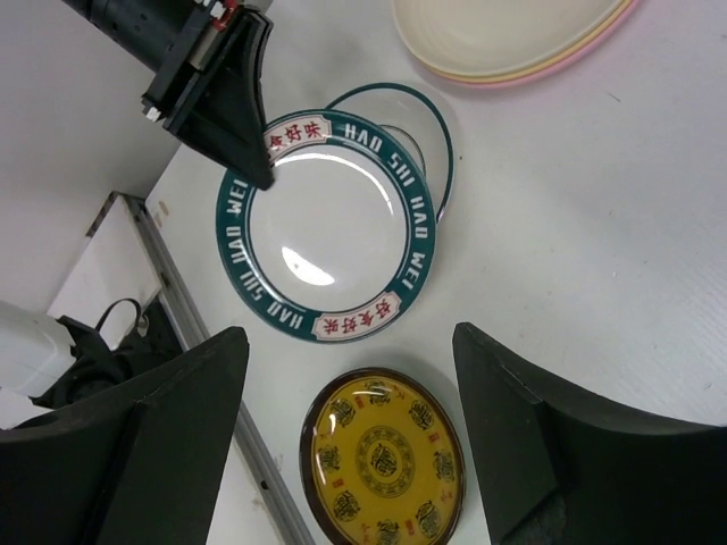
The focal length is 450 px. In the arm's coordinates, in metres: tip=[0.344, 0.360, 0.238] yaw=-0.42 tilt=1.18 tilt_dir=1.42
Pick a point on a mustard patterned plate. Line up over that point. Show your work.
Mustard patterned plate: at (382, 466)
Spot straight below the gripper: (516, 356)
Gap right in the picture ≈ -0.112 m
Gap up in the picture ≈ -0.083 m
Picture right, in the arm's axes = (cos(yaw), sin(yaw)) = (cos(-0.42), sin(-0.42)) = (0.913, -0.408)
Picture up, in the arm's axes = (-sin(yaw), cos(yaw)) = (0.408, 0.913)
Move = gap right × picture right + gap up × picture up = -0.112 × (0.913, -0.408) + (-0.083) × (0.408, 0.913) = (-0.136, -0.030) m
Goal = tip + move = (0.344, 0.360) + (-0.136, -0.030) = (0.208, 0.330) m
Distance to move = √((-0.136)² + (-0.030)²) = 0.139 m
Already lined up (within 0.02 m)? 0.139 ≥ 0.02, so no
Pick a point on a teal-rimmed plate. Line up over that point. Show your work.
Teal-rimmed plate: at (326, 252)
Spot straight below the gripper: (516, 356)
Gap right in the picture ≈ -0.126 m
Gap up in the picture ≈ 0.083 m
Picture right, in the arm's axes = (cos(yaw), sin(yaw)) = (cos(-0.42), sin(-0.42)) = (0.913, -0.408)
Picture up, in the arm's axes = (-sin(yaw), cos(yaw)) = (0.408, 0.913)
Move = gap right × picture right + gap up × picture up = -0.126 × (0.913, -0.408) + 0.083 × (0.408, 0.913) = (-0.081, 0.127) m
Goal = tip + move = (0.344, 0.360) + (-0.081, 0.127) = (0.263, 0.487) m
Distance to move = √((-0.081)² + 0.127²) = 0.151 m
Already lined up (within 0.02 m)? 0.151 ≥ 0.02, so no
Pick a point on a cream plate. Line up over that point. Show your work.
Cream plate: at (473, 39)
Spot straight below the gripper: (516, 356)
Gap right in the picture ≈ -0.008 m
Gap up in the picture ≈ 0.256 m
Picture right, in the arm's axes = (cos(yaw), sin(yaw)) = (cos(-0.42), sin(-0.42)) = (0.913, -0.408)
Picture up, in the arm's axes = (-sin(yaw), cos(yaw)) = (0.408, 0.913)
Move = gap right × picture right + gap up × picture up = -0.008 × (0.913, -0.408) + 0.256 × (0.408, 0.913) = (0.097, 0.237) m
Goal = tip + move = (0.344, 0.360) + (0.097, 0.237) = (0.441, 0.597) m
Distance to move = √(0.097² + 0.237²) = 0.256 m
Already lined up (within 0.02 m)? 0.256 ≥ 0.02, so no
